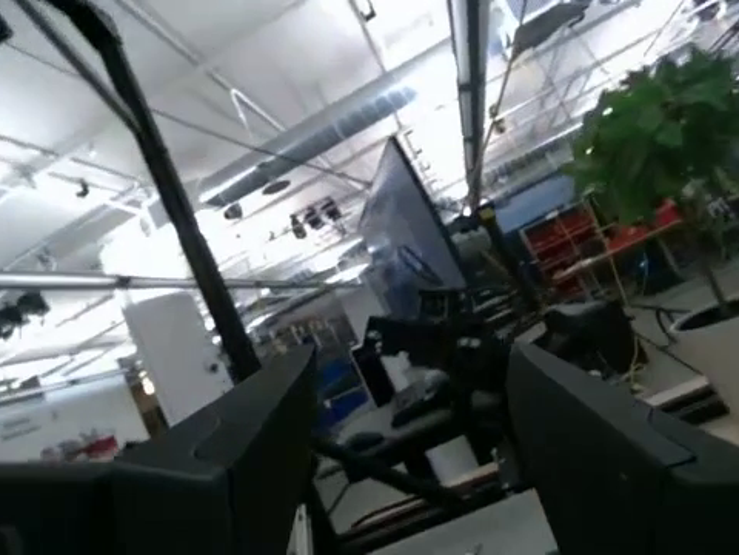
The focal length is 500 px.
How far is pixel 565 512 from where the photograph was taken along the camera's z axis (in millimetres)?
82

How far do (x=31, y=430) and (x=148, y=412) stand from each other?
996 mm

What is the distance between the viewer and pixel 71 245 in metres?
4.676

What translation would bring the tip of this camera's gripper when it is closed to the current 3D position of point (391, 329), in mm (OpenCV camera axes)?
(19, 48, 538)

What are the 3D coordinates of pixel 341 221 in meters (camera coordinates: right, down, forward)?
(-0.309, -0.610, 5.430)

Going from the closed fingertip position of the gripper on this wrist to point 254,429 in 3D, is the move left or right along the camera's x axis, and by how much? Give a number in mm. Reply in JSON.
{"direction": "left", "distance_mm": 25}

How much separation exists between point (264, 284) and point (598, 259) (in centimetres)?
325.2

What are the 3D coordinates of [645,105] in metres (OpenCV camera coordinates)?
(0.320, -0.199, 0.577)

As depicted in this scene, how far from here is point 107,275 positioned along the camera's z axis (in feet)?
16.575

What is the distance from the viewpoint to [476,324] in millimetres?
636

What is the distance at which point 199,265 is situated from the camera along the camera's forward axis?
0.803 metres

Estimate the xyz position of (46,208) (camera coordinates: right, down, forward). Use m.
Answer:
(-2.682, -0.570, 4.087)

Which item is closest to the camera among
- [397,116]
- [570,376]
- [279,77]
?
[570,376]

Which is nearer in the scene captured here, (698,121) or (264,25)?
(698,121)

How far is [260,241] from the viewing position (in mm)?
5257

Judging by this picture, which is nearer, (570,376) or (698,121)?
(570,376)

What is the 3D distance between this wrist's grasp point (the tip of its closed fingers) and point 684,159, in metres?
0.601

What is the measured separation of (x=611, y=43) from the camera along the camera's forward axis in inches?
177.47

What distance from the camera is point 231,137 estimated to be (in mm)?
4222

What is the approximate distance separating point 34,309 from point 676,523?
573.5 cm

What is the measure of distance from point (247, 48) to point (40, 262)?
9.780ft

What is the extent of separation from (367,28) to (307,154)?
123.9 centimetres

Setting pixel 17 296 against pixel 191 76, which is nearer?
pixel 191 76

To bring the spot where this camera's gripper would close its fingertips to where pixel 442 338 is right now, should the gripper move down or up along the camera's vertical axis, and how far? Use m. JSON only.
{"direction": "down", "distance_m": 0.057}

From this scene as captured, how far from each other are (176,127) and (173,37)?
2.819 feet

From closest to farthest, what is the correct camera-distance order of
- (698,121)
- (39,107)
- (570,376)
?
(570,376) → (698,121) → (39,107)

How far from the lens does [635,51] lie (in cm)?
457.3
